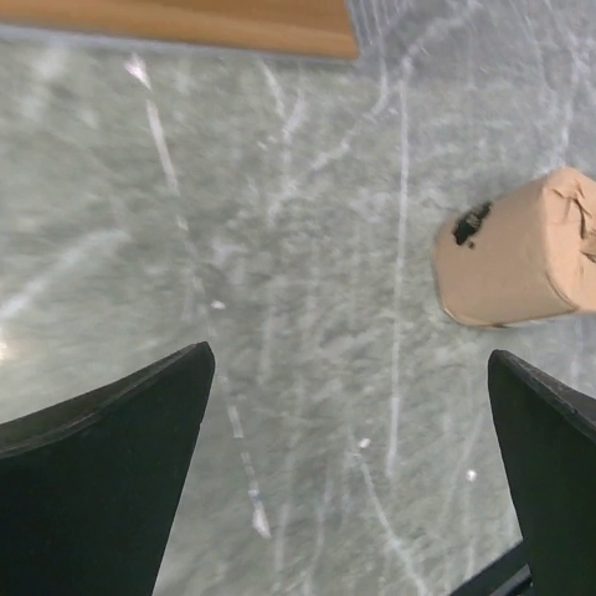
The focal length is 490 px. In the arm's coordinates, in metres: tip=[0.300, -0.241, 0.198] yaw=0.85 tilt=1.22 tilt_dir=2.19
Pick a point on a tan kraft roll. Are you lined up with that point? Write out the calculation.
Tan kraft roll: at (538, 253)
Going straight down, the gripper lands at: (199, 393)
Gap right in the picture ≈ 0.183 m
Gap up in the picture ≈ 0.096 m
Picture right, in the arm's axes = (cos(yaw), sin(yaw)) = (cos(0.85), sin(0.85)) = (0.660, 0.751)
Picture up, in the arm's axes = (-sin(yaw), cos(yaw)) = (-0.751, 0.660)
Move = gap right * picture right + gap up * picture up = 0.183 * (0.660, 0.751) + 0.096 * (-0.751, 0.660) = (0.049, 0.201) m
Target = tip + move = (0.300, -0.241) + (0.049, 0.201) = (0.349, -0.040) m
Distance to move = sqrt(0.049^2 + 0.201^2) = 0.207 m
Lined up (within 0.02 m)? 0.207 >= 0.02, so no
